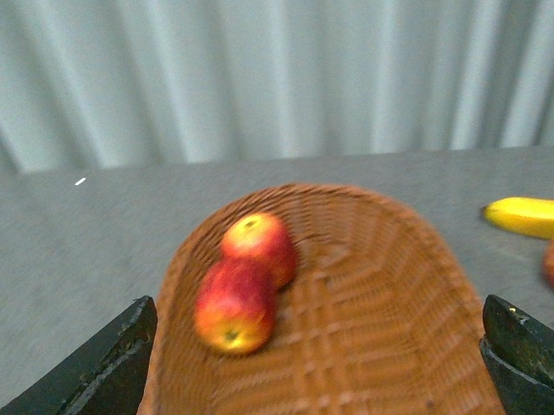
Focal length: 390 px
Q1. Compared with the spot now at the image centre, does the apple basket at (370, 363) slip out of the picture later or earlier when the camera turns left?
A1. Earlier.

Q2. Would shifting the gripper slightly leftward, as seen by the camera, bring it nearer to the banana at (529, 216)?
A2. No.

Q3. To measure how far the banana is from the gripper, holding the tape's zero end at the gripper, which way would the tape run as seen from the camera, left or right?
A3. Right.

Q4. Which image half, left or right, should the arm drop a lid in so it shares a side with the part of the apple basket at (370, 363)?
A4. Right.

